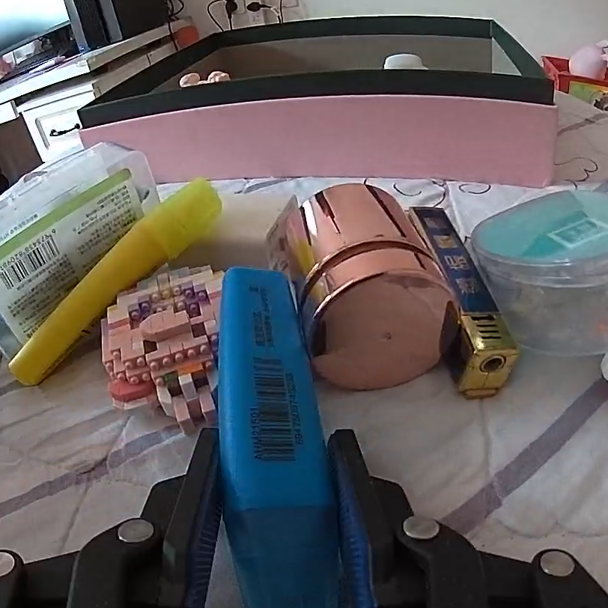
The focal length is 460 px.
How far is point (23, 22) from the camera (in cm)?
120.6
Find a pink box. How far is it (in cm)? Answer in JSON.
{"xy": [320, 138], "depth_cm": 22.5}
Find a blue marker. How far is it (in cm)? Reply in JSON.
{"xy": [270, 399], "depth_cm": 10.6}
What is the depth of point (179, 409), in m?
0.132
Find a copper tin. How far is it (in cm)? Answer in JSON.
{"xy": [373, 304], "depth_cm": 11.6}
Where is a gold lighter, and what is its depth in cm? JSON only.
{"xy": [470, 304], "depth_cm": 12.5}
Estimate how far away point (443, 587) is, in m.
0.059
